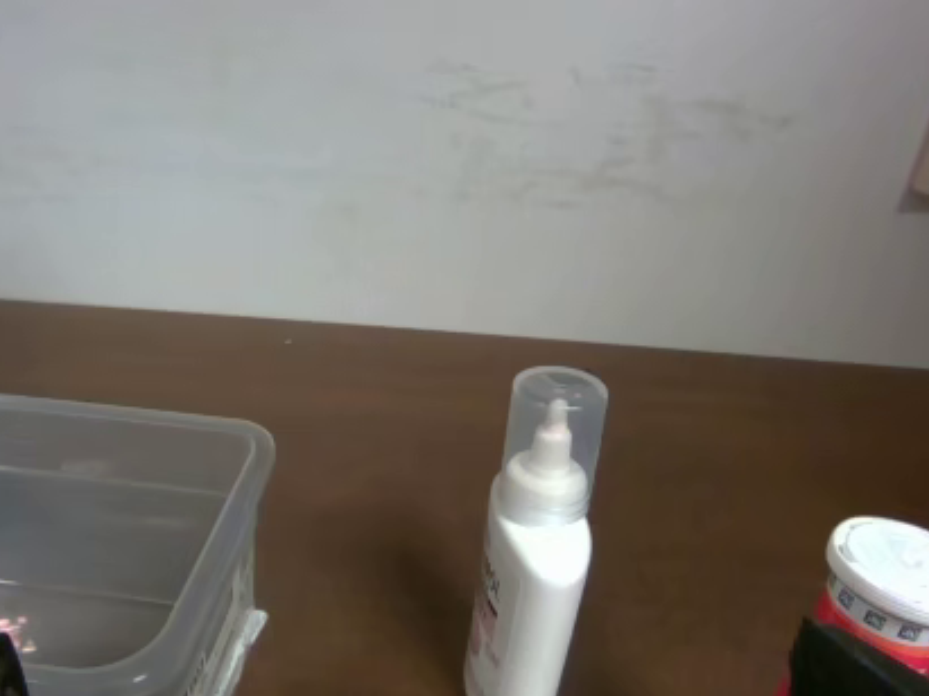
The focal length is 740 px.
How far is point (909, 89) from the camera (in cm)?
51.0
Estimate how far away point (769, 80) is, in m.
0.516
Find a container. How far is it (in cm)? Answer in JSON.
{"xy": [71, 541], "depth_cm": 32.4}
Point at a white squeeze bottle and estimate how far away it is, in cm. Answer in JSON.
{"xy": [536, 534], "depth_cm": 23.7}
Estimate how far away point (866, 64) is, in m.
0.505
